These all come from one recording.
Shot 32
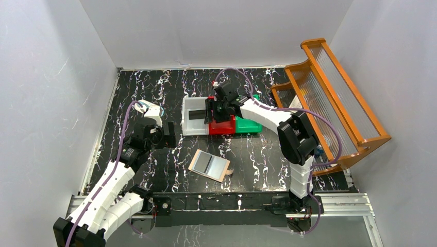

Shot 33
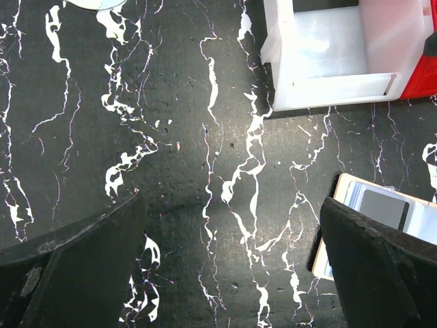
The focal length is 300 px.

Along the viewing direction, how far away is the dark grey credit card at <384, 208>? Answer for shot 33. ~0.277 m
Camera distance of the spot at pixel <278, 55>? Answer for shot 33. ~0.229 m
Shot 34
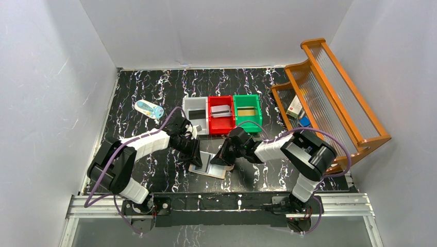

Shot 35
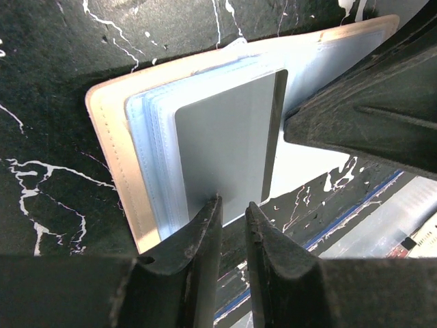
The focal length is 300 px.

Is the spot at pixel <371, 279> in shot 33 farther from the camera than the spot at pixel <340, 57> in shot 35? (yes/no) no
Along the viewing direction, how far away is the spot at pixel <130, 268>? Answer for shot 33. ~0.130 m
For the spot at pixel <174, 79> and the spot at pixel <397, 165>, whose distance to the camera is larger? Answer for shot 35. the spot at pixel <397, 165>
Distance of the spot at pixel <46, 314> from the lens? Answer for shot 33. ~0.074 m
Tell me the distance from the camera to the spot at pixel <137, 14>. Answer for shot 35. ~0.091 m
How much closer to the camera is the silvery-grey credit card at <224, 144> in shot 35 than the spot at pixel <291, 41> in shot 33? 0.074 m
